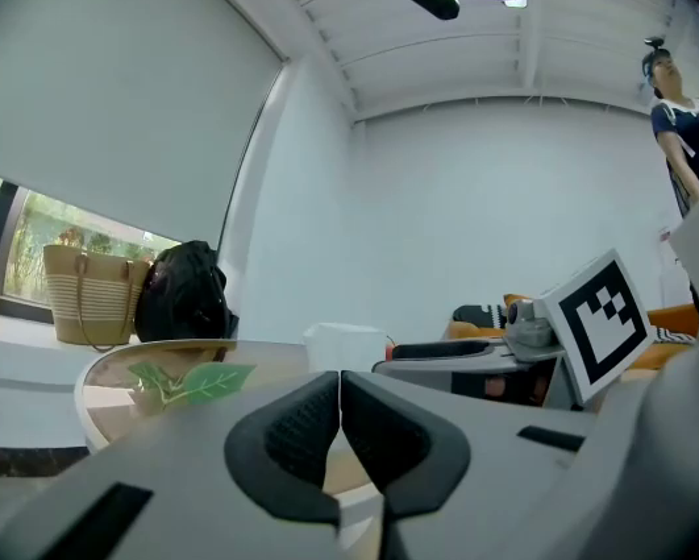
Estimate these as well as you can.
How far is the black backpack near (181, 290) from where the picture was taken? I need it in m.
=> about 0.453 m
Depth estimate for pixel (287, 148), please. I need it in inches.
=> about 39.0 in
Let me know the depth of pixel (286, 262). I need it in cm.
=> about 101.1 cm
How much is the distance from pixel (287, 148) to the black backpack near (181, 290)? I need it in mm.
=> about 970 mm
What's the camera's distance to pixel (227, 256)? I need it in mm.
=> about 866 mm
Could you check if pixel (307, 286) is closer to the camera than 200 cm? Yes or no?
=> yes
